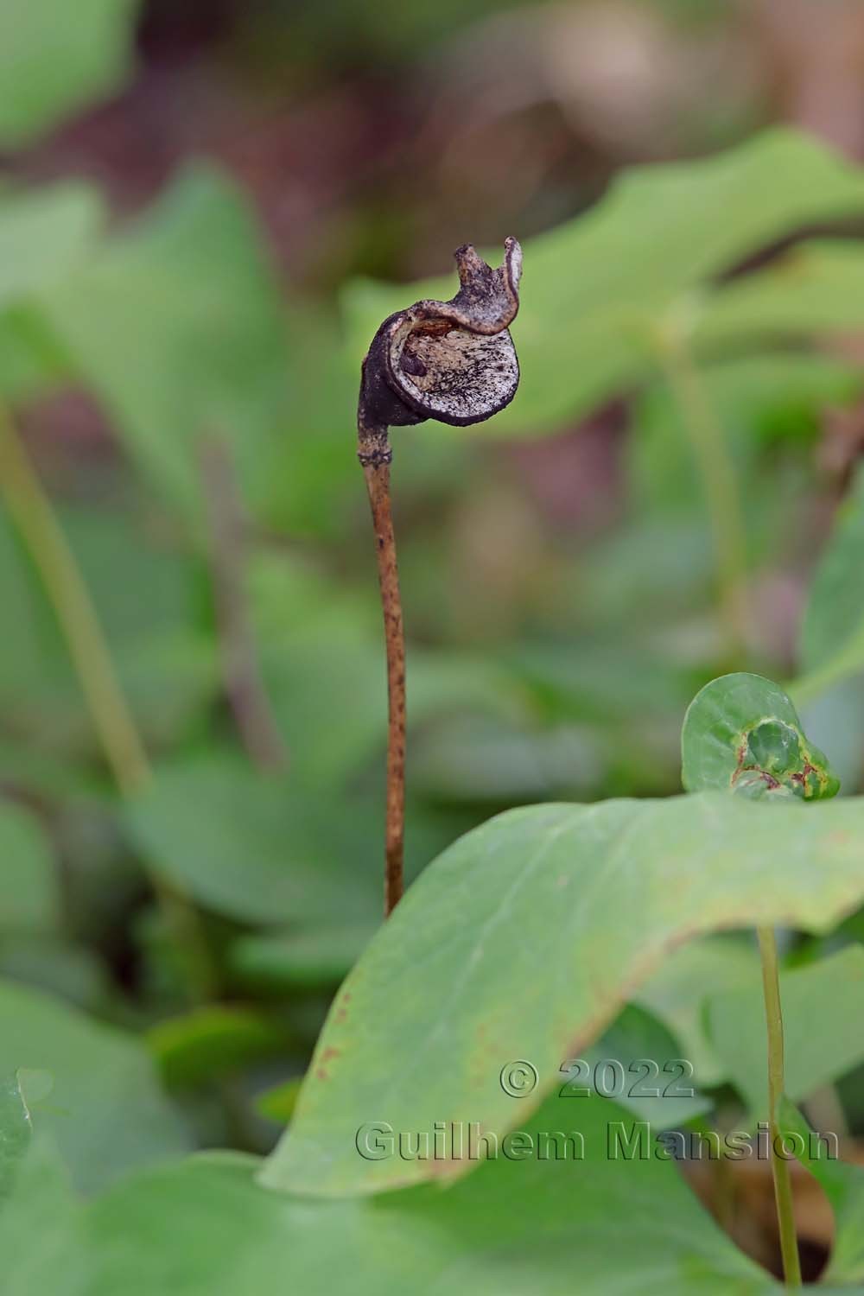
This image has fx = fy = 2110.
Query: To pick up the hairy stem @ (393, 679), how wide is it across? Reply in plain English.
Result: About 0.2 cm.
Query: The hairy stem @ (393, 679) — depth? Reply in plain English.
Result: Estimated at 25.9 cm.
